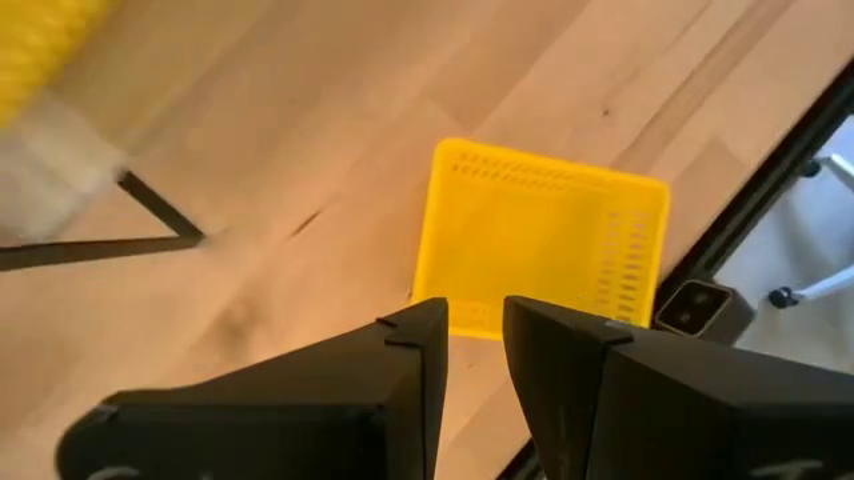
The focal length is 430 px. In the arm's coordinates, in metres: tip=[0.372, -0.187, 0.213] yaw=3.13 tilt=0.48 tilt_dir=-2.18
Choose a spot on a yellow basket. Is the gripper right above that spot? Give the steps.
Yellow basket: at (543, 226)
Going straight down, the gripper lands at: (470, 320)
Error right in the image ≈ 0.135 m
Error up in the image ≈ 0.043 m
Image right, in the arm's axes = (cos(yaw), sin(yaw)) = (cos(3.13), sin(3.13)) = (-1.000, 0.012)
Image up, in the arm's axes = (-sin(yaw), cos(yaw)) = (-0.012, -1.000)
Move = error right * image right + error up * image up = 0.135 * (-1.000, 0.012) + 0.043 * (-0.012, -1.000) = (-0.136, -0.041) m
Target = tip + move = (0.372, -0.187) + (-0.136, -0.041) = (0.236, -0.228) m
Distance to move = sqrt((-0.136)^2 + (-0.041)^2) = 0.142 m
Lined up (within 0.02 m)? 0.142 >= 0.02, so no
